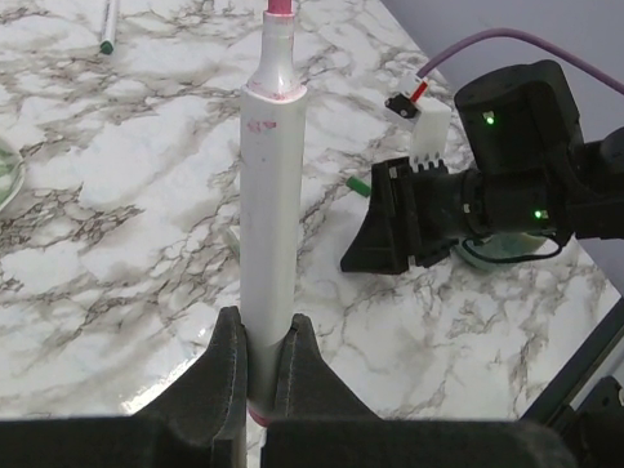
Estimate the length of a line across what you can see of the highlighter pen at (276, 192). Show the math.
Real size ≈ 1.2 cm
Endpoints: (240, 192), (299, 192)
Size in pixels = 299 − 240 = 59 px
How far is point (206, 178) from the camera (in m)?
0.51
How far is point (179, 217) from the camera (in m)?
0.48
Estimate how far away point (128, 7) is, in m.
0.58
